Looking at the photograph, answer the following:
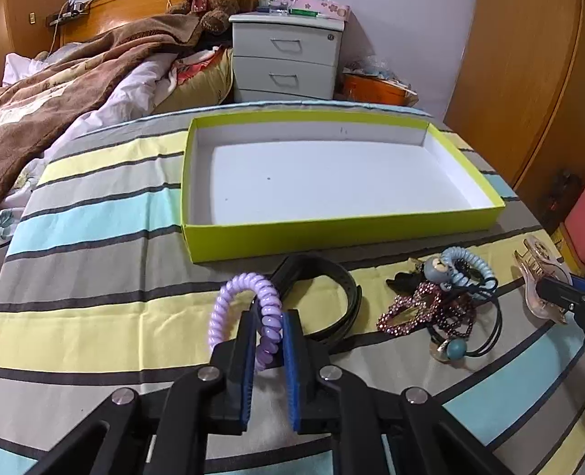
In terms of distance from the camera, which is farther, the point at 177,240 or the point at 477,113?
the point at 477,113

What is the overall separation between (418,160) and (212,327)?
0.28 m

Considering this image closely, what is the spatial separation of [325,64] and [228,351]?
1.03m

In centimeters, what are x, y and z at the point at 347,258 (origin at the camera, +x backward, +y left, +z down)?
(-19.2, -3.8, 1.4)

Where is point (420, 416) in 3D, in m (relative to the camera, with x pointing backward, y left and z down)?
(-0.054, -0.033, 0.044)

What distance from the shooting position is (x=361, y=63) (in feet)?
3.76

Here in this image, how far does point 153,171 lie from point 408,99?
1.24m

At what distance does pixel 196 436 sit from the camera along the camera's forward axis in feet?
0.15

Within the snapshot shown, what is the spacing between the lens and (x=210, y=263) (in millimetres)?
175

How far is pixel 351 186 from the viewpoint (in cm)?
24.2

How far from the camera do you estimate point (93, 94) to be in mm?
525

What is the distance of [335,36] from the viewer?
77.3 cm

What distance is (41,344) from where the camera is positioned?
11.6cm

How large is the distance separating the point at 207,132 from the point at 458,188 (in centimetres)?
27.5

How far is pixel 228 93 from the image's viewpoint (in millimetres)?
959

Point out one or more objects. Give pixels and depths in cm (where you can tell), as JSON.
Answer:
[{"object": "box", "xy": [318, 234], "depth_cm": 17.7}, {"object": "purple spiral hair tie", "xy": [236, 298]}]

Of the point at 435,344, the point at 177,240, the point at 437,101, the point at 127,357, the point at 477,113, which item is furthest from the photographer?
the point at 437,101

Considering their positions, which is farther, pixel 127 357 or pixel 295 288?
pixel 295 288
